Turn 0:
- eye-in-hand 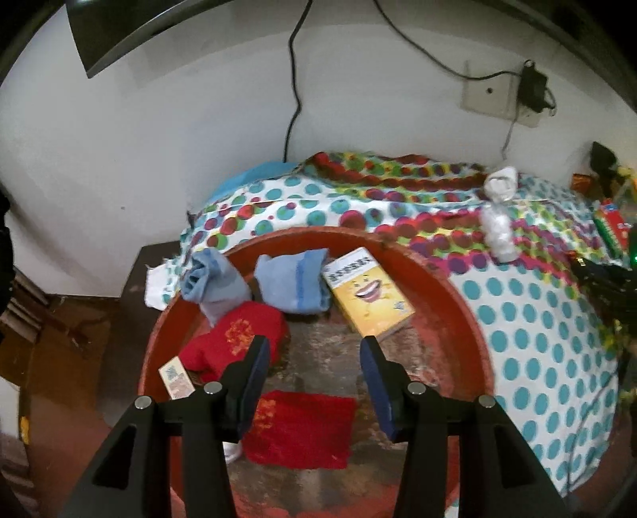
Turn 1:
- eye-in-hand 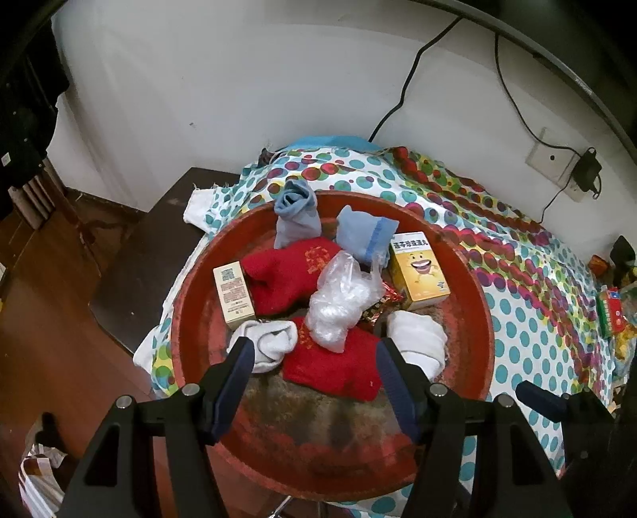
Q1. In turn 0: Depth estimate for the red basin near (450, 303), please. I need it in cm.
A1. 19.6 centimetres

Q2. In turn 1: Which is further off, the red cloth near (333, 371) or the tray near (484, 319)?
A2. The tray

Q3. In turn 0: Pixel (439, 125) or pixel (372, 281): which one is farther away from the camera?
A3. Pixel (439, 125)

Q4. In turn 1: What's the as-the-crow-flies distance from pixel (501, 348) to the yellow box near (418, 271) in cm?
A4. 15.9 centimetres

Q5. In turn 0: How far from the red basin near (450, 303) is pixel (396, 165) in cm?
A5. 25.7 centimetres

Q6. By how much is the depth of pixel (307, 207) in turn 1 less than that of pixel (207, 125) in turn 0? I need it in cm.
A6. 8.7 centimetres

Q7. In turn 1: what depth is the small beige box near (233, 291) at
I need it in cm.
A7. 22.4 centimetres

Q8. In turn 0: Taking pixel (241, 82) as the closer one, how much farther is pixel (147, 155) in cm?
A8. 9.0 centimetres

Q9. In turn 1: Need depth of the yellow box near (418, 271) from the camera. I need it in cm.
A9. 24.6 centimetres

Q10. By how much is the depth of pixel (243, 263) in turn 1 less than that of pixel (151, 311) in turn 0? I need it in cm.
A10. 21.5 centimetres

